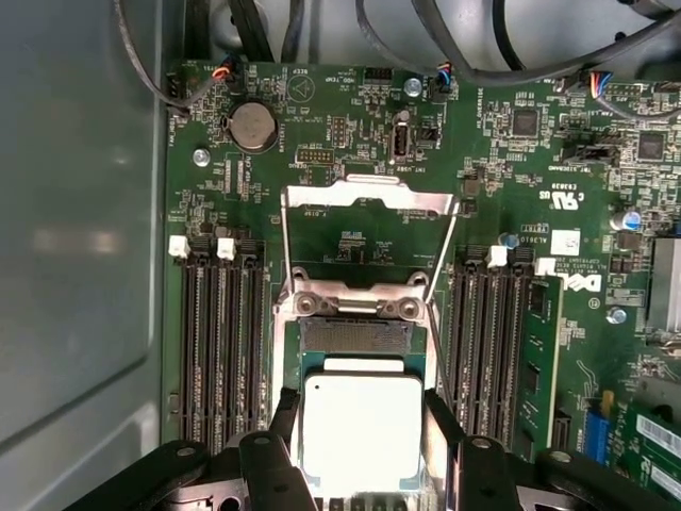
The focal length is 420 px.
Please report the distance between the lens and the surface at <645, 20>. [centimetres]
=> ~20.0 centimetres
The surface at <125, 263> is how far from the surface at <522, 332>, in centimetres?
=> ~17.4 centimetres
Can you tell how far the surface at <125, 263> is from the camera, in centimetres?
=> ~16.6 centimetres
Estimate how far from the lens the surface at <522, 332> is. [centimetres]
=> ~19.2 centimetres
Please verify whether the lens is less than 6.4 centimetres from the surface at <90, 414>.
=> no
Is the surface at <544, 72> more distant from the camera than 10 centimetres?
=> yes
